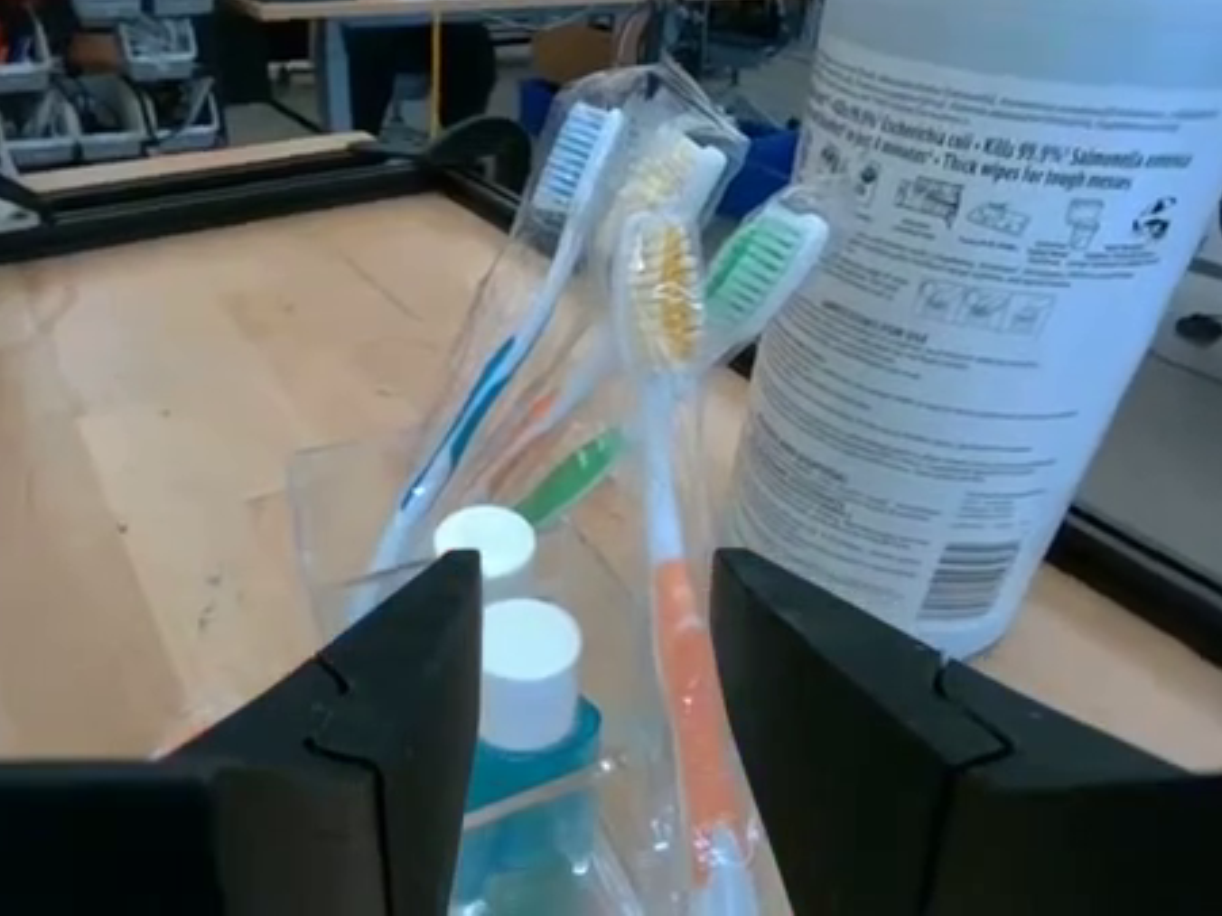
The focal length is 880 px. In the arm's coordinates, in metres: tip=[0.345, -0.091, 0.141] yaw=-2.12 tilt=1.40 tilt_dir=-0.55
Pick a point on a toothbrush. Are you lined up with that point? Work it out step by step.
Toothbrush: pixel (762, 264)
Going straight down, the gripper lands: below the image
Offset right in the image ≈ 0.040 m
Offset up in the image ≈ 0.086 m
Image right, in the arm's axes = (cos(yaw), sin(yaw)) = (cos(-2.12), sin(-2.12)) = (-0.522, -0.853)
Image up, in the arm's axes = (-sin(yaw), cos(yaw)) = (0.853, -0.522)
Move = offset right × image right + offset up × image up = 0.040 × (-0.522, -0.853) + 0.086 × (0.853, -0.522) = (0.052, -0.079) m
Target = tip + move = (0.345, -0.091) + (0.052, -0.079) = (0.397, -0.170) m
Length of the move = √(0.052² + (-0.079)²) = 0.095 m
Lined up (within 0.02 m)? 0.095 ≥ 0.02, so no
